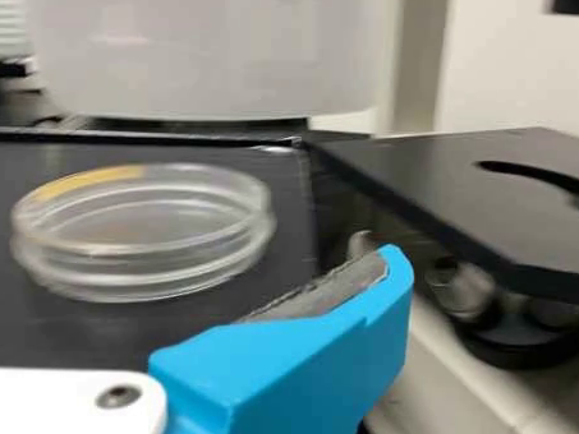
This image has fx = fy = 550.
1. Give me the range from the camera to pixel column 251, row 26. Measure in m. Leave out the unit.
0.419
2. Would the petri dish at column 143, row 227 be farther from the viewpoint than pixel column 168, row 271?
Yes
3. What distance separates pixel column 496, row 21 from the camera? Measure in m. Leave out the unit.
0.822
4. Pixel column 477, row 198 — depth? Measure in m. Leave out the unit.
0.237
